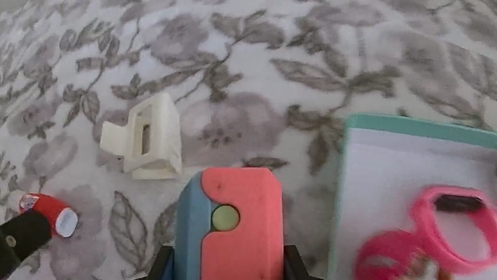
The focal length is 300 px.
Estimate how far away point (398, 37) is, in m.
0.202
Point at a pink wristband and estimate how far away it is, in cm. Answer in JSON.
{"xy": [458, 229], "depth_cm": 13.8}
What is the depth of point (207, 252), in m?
0.103
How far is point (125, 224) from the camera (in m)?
0.191
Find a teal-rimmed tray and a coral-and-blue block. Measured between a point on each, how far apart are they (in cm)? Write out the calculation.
Teal-rimmed tray: at (462, 132), depth: about 13.7 cm
Coral-and-blue block: at (231, 256), depth: about 10.3 cm
Gap across the image: about 15.1 cm
Depth gap = 13.7 - 10.3 = 3.4 cm
Total distance = sqrt(gap across the image^2 + depth gap^2) = sqrt(15.1^2 + 3.4^2) = 15.5 cm
